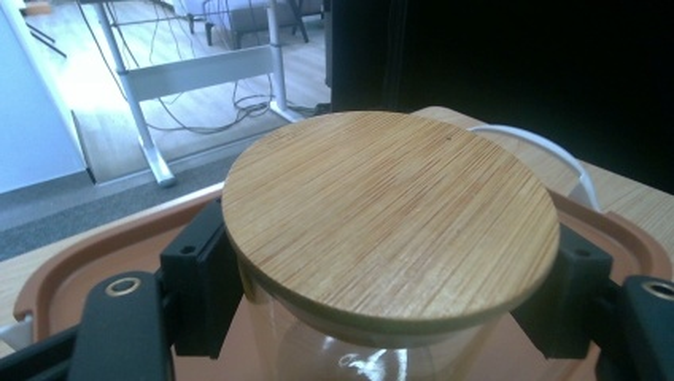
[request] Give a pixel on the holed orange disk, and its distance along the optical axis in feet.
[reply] I don't see any holed orange disk in this image.
